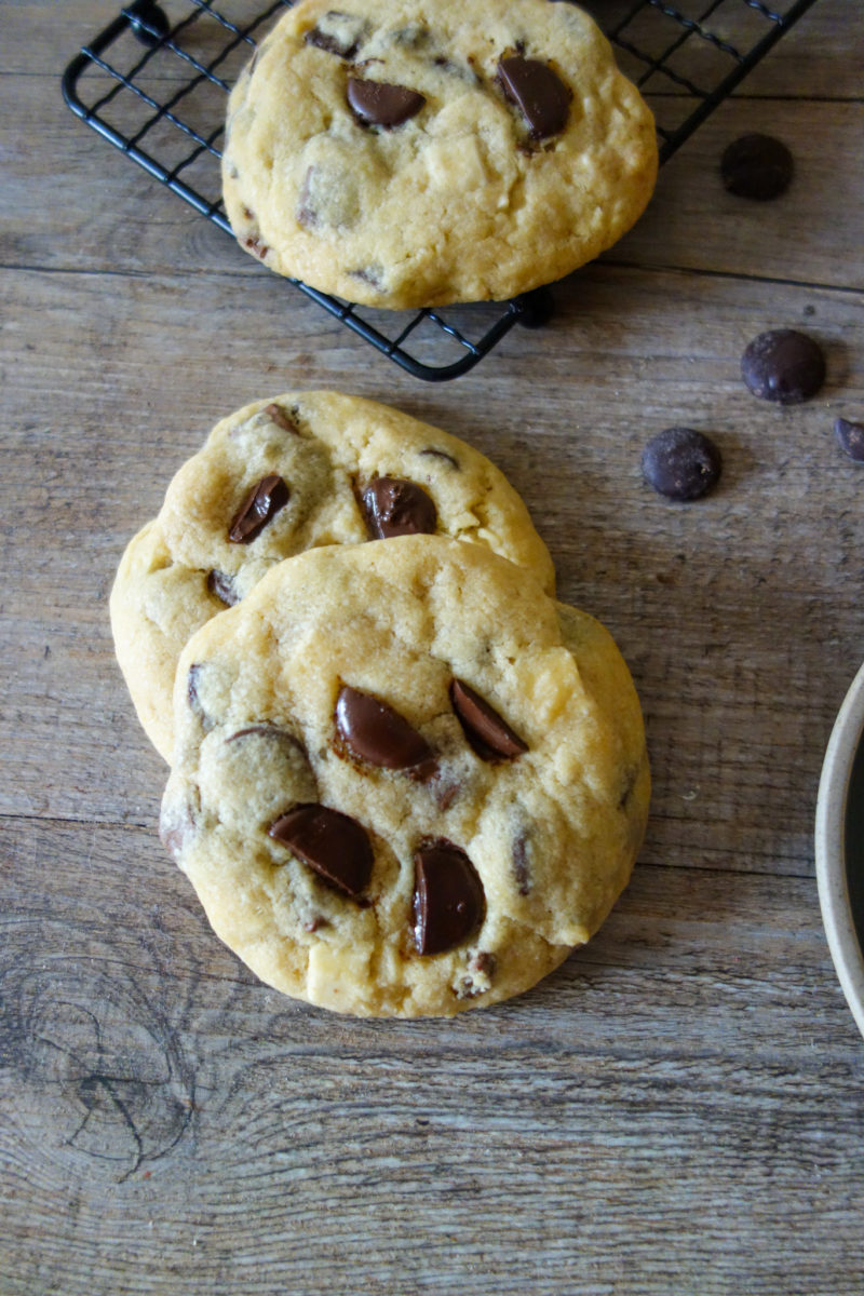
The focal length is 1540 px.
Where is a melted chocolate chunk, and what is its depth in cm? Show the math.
Location: (444, 896)
Edge pixels: (441, 953), (444, 840)
Span in pixels = √((444 − 441)² + (953 − 840)²) = 113 px
Actual span ≈ 1.8 cm
Distance = focal length × actual span / span in pixels = 1540 × 1.8 / 113 = 24.5 cm
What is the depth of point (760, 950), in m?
0.272
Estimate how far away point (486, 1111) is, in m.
0.268
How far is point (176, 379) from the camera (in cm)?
30.5
